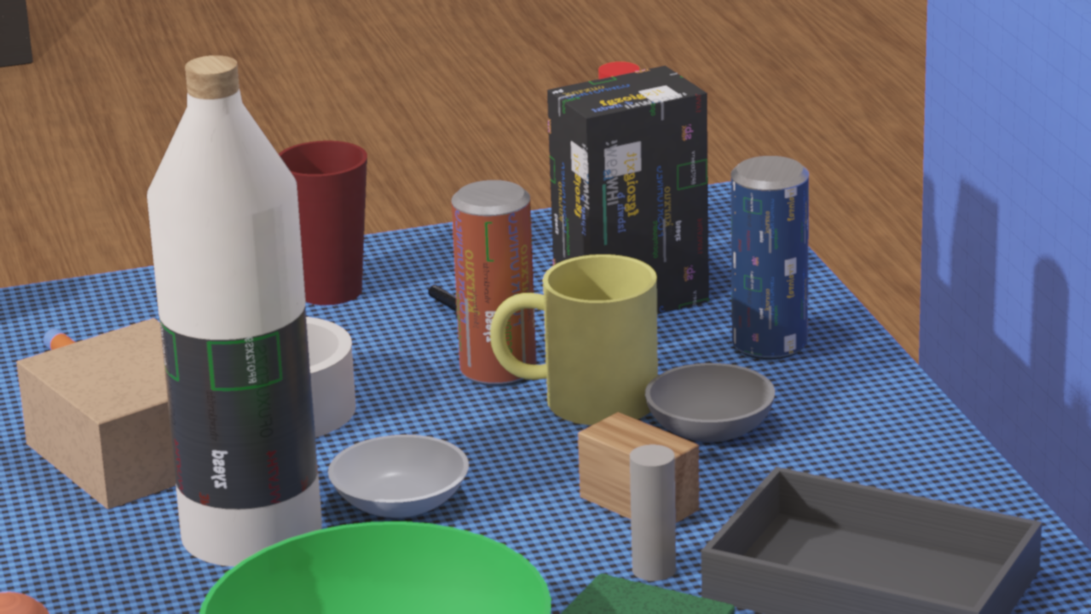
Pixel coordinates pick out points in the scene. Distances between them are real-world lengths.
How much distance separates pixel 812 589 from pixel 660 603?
9.3cm

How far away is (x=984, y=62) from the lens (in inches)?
87.07

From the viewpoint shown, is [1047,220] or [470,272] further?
[1047,220]

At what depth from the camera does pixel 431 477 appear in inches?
73.67

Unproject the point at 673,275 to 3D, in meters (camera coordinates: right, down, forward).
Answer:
(0.092, -0.023, 2.083)

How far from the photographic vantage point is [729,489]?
1856mm

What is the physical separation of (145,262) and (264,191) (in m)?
2.556

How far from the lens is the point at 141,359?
1.911 metres

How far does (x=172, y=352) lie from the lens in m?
1.744

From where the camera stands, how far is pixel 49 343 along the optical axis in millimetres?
2060

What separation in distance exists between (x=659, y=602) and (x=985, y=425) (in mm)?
709

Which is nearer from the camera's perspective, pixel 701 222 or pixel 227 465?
pixel 227 465

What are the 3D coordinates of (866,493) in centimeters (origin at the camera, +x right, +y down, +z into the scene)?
(19.6, 11.4, 178.4)

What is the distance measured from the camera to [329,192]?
207.6 cm

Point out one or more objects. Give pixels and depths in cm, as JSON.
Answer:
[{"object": "box", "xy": [102, 413], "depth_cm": 184.4}, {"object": "bowl", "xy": [710, 401], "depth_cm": 195.4}]

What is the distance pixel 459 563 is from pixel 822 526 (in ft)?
0.809

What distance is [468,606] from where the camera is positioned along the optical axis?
5.540ft
